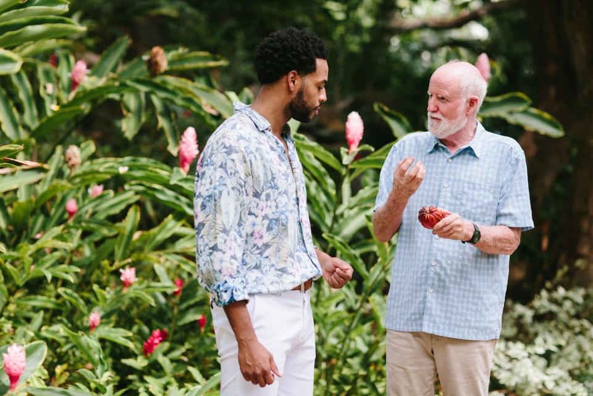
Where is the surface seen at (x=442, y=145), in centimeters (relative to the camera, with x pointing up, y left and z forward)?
(20, -56, 482)

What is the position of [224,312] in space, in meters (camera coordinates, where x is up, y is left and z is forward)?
(-0.35, 0.22, 3.87)

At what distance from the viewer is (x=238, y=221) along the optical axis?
3.73m

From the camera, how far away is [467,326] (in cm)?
459

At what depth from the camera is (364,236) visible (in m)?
9.94

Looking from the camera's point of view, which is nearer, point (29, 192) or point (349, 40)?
point (29, 192)

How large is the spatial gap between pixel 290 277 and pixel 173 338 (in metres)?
3.40

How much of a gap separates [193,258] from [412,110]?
27.7ft

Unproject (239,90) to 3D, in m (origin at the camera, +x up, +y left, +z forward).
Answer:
(1.27, 0.66, 14.88)

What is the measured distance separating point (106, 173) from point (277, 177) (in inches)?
138

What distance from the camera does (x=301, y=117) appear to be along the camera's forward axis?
409cm

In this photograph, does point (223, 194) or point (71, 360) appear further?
point (71, 360)

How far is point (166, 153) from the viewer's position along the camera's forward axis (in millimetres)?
10930

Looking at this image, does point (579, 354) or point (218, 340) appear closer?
point (218, 340)

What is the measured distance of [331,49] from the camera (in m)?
18.7

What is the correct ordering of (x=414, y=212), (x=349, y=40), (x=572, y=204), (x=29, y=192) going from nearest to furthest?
(x=414, y=212), (x=29, y=192), (x=572, y=204), (x=349, y=40)

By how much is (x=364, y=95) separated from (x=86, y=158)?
866 cm

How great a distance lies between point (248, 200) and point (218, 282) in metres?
0.32

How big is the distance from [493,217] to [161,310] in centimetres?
297

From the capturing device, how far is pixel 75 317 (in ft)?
23.0

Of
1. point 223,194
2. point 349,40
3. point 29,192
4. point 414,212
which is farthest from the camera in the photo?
point 349,40

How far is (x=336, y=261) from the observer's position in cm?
439

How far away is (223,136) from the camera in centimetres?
375
